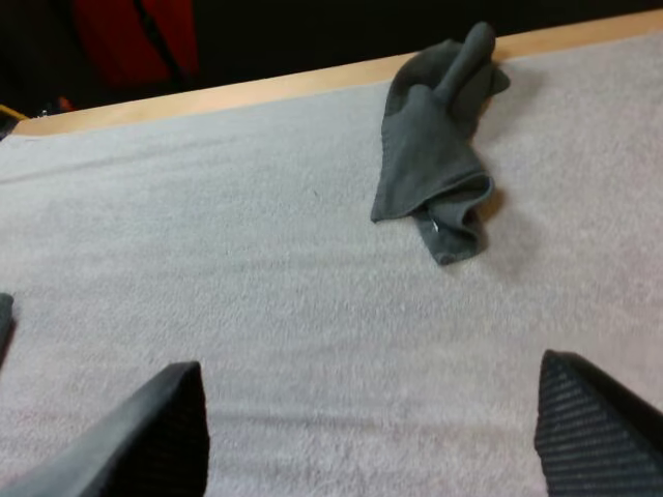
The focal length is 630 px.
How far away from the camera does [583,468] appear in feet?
0.33

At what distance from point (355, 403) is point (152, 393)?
0.42 meters

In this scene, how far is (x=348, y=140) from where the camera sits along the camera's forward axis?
683 mm

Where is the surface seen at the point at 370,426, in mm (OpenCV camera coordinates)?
(24, 129, 485)

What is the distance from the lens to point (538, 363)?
0.47 meters

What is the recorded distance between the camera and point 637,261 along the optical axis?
1.630ft

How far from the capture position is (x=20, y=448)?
0.60 m

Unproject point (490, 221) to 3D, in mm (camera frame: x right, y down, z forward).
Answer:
(135, -33, 565)

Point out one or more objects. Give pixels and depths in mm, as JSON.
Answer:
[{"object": "crumpled towel", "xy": [434, 154], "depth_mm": 596}]

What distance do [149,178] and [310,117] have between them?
20.7 cm

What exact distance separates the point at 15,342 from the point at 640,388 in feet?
1.98

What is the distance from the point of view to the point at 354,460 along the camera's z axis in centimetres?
47.1

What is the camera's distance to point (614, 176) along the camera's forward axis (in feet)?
1.81

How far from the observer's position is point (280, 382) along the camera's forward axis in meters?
0.54

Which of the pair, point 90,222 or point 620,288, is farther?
point 90,222

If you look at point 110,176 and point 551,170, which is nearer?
point 551,170

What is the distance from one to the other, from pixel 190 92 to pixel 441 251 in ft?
1.54
